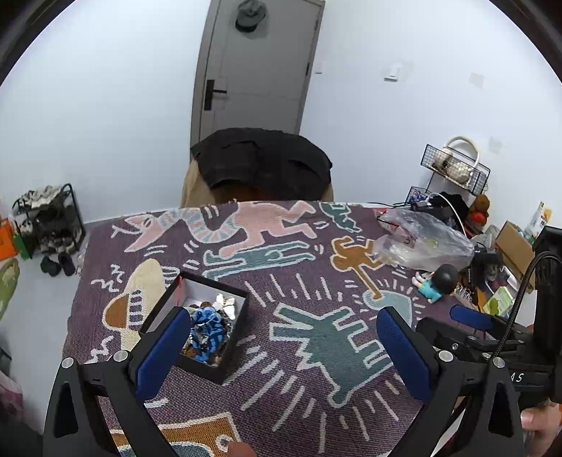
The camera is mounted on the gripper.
Estimate depth: the surface at x=385, y=406. Answer in cm. Format: JSON
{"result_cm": 20}
The surface at x=400, y=290: more than 73 cm from the lens or not? Format: JSON
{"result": false}
What's the range from the camera to the surface at x=318, y=193, in cm? Format: JSON
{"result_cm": 73}
What is the depth separation between the surface at x=293, y=149 and the surface at x=262, y=117, the farther of the two, in cm? Format: JSON
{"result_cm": 85}
Which is at a greater distance from the camera, the surface at x=358, y=218 or the surface at x=138, y=126? Format: JSON
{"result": "surface at x=138, y=126"}
How distant is the surface at x=400, y=290 from the surface at x=293, y=149, in cm? Format: JSON
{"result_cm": 56}
